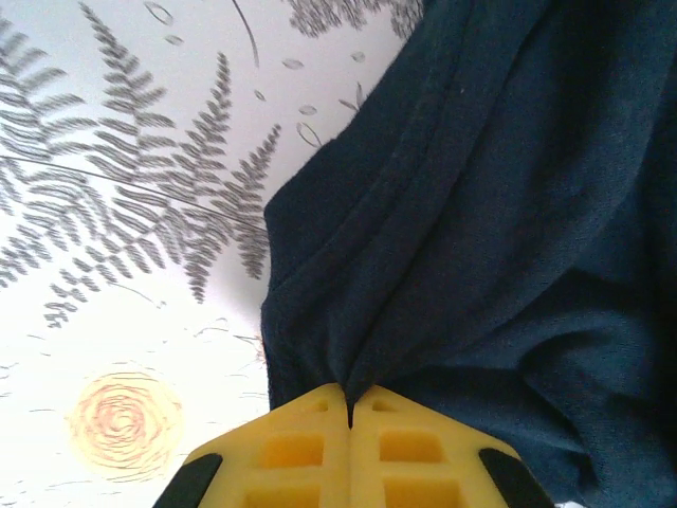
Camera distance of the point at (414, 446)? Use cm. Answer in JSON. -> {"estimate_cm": 7.1}
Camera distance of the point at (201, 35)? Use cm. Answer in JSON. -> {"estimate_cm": 12.9}
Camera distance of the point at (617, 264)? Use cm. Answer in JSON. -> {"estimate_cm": 14.2}
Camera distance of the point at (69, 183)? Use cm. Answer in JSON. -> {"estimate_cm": 12.6}
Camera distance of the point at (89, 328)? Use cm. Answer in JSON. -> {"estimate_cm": 12.8}
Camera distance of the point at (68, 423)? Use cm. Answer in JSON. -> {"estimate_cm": 12.8}
